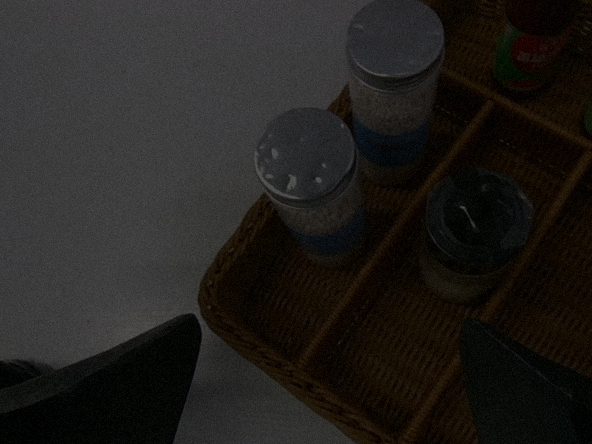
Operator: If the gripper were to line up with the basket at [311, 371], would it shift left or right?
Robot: left
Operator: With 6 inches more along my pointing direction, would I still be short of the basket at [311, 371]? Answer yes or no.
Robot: no
